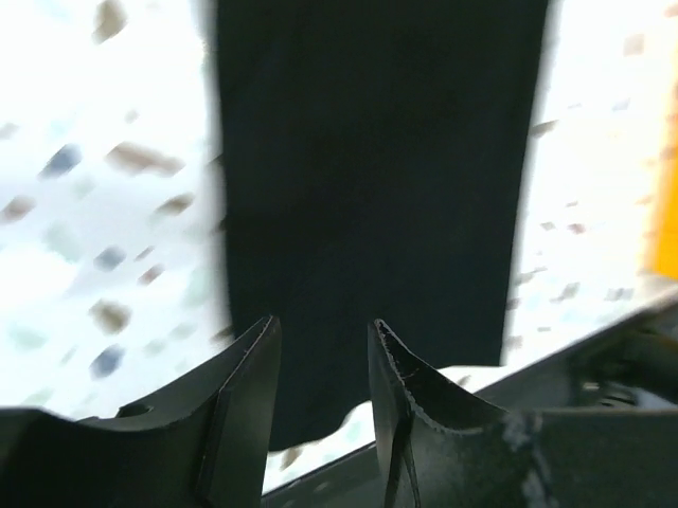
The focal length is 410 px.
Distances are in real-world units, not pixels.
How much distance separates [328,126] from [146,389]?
0.180 m

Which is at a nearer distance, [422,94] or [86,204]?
[86,204]

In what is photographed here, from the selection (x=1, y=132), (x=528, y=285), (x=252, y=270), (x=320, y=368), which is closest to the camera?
(x=1, y=132)

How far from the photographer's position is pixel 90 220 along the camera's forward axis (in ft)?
0.639

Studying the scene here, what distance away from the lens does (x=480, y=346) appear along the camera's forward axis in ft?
1.139

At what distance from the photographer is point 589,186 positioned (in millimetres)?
358

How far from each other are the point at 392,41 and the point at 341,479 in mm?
305

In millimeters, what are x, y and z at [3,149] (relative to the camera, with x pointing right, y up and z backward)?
(-145, 46, -173)

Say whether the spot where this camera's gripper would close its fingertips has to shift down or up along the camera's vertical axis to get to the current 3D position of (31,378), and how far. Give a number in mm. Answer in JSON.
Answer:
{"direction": "down", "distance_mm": 35}

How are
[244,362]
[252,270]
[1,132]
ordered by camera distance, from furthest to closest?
[252,270], [1,132], [244,362]

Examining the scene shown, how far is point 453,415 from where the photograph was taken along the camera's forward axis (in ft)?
0.221

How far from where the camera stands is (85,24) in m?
0.174

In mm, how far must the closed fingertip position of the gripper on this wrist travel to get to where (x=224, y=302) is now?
107

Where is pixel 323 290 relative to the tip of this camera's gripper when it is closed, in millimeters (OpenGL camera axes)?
(-6, 4, -112)

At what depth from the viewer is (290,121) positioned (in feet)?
0.729

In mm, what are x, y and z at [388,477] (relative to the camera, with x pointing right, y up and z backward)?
(9, -45, -84)

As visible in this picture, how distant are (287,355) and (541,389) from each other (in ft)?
0.924

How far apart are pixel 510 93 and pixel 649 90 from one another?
174mm

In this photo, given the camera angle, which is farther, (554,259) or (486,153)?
(554,259)

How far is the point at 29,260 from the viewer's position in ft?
0.616

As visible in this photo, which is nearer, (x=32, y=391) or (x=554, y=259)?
(x=32, y=391)

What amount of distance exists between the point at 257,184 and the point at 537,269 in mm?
256

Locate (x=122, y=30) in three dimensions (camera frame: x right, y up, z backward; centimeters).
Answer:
(-9.9, 10.0, -18.0)

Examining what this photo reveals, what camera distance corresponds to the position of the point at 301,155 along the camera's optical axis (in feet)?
0.756

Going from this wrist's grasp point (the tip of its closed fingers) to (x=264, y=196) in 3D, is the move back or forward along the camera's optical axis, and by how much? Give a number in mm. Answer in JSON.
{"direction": "forward", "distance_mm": 79}

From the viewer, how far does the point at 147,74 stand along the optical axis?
0.189 meters

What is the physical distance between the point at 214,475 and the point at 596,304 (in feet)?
1.450
